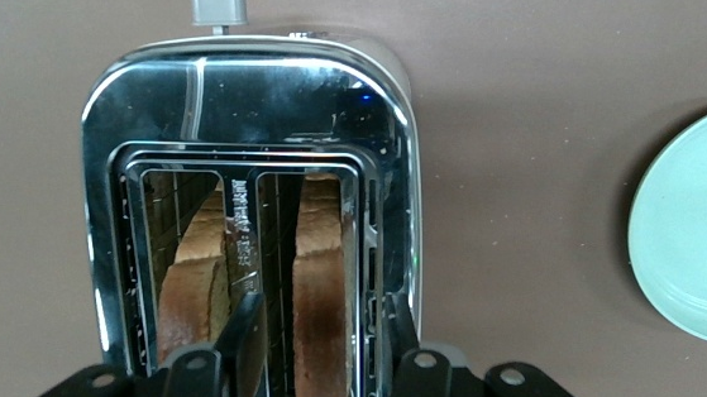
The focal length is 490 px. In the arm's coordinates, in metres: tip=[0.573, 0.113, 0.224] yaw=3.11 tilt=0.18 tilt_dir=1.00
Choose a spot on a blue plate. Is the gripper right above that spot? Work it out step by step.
Blue plate: pixel (692, 224)
Going straight down, the gripper lands at: (331, 287)
Gap right in the picture ≈ 0.252 m
Gap up in the picture ≈ -0.062 m, ignoring height (the point only appears above the landing spot because of the viewpoint)
Picture right, in the arm's axes = (cos(yaw), sin(yaw)) = (cos(3.11), sin(3.11)) = (-1.000, 0.032)
Picture up, in the arm's axes = (-sin(yaw), cos(yaw)) = (-0.032, -1.000)
Move = gap right × picture right + gap up × picture up = 0.252 × (-1.000, 0.032) + (-0.062) × (-0.032, -1.000) = (-0.250, 0.070) m
Goal = tip + move = (0.573, 0.113) + (-0.250, 0.070) = (0.323, 0.183) m
Length of the move = √((-0.250)² + 0.070²) = 0.260 m
Lined up (within 0.02 m)? 0.260 ≥ 0.02, so no
